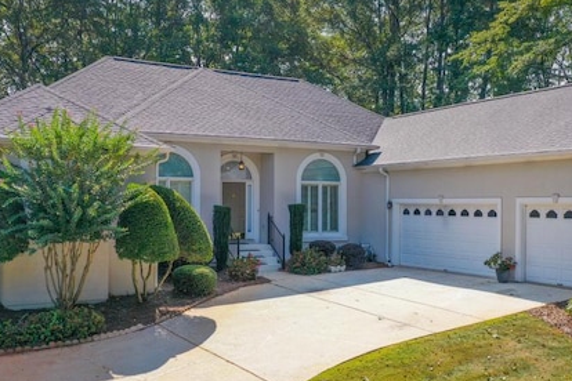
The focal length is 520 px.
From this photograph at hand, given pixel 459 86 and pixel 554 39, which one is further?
pixel 459 86

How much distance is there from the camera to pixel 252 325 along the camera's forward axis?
354 inches

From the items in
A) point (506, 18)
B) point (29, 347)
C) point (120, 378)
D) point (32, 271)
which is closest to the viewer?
point (120, 378)

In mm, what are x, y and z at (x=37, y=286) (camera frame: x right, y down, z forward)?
(-4645, 1834, 10352)

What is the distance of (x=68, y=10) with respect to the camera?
95.4ft

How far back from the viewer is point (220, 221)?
556 inches

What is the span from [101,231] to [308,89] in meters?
13.6

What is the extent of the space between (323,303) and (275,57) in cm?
2377

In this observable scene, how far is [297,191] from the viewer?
16.1 metres

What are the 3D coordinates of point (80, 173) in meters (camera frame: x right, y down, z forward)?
(-3.31, -0.27, 8.95)

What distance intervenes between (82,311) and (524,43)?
20659 mm

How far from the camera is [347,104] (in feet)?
67.6

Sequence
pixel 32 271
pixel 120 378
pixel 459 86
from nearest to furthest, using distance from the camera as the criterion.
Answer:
pixel 120 378
pixel 32 271
pixel 459 86

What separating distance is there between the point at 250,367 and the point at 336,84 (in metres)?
28.9

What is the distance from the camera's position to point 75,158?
8913mm

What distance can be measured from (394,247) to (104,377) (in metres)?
10.9

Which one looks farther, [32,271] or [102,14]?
[102,14]

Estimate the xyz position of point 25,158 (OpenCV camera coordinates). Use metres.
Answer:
(-4.14, -0.50, 8.92)

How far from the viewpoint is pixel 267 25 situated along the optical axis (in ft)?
104

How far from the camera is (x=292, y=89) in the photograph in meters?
20.5

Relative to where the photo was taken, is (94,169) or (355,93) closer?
(94,169)

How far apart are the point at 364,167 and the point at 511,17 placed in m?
9.71

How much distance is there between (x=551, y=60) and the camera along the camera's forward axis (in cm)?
2237
